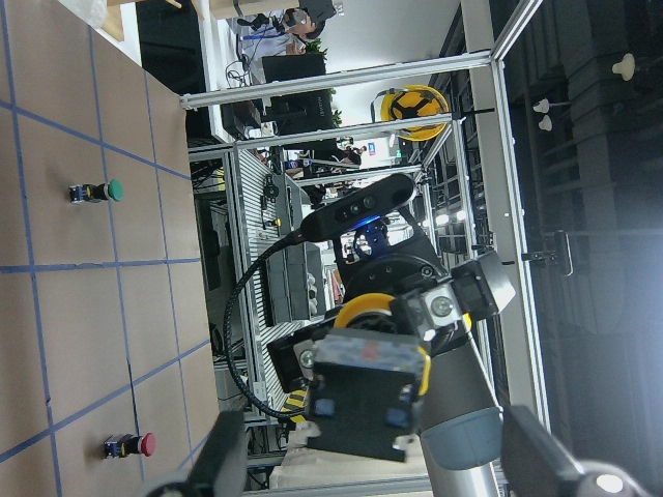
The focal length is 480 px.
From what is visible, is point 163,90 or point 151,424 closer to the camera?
point 151,424

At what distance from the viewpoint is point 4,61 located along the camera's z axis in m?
0.68

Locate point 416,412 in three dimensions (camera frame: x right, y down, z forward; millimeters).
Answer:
(32, 65, 189)

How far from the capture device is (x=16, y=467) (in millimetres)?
632

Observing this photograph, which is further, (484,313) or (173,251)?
(173,251)

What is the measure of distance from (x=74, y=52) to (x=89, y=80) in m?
0.05

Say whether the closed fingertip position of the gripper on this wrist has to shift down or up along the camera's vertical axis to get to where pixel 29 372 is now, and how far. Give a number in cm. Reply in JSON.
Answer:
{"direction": "down", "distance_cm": 11.9}

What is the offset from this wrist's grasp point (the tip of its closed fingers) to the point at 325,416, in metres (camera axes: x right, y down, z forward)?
(-0.016, 0.007, 0.026)

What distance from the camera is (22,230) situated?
2.253ft

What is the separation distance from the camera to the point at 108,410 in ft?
2.77

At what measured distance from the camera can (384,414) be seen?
0.633 feet

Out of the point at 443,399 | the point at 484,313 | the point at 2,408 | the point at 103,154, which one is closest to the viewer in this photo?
the point at 484,313

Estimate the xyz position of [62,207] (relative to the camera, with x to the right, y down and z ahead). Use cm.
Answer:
(-44.9, -6.6, 78.5)

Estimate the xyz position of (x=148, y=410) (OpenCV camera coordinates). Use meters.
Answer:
(-0.385, 0.335, 0.983)

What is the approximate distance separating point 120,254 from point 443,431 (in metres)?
0.77

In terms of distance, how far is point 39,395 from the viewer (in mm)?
688

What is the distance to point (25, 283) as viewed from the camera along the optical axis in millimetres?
683

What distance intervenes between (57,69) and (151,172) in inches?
13.24

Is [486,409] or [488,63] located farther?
[488,63]

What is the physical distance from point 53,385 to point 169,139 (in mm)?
708

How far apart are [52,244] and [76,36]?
1.323 feet

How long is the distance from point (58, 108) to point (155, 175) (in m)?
0.34

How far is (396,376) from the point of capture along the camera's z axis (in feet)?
0.63

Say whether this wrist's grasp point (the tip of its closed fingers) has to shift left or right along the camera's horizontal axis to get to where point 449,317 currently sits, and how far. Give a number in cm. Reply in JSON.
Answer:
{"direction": "right", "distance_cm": 4.0}

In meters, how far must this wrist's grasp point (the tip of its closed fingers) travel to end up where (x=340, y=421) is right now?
0.03

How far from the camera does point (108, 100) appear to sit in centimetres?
96.0

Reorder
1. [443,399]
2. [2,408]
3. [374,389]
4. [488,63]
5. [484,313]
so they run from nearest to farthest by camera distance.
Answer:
[374,389]
[484,313]
[443,399]
[2,408]
[488,63]
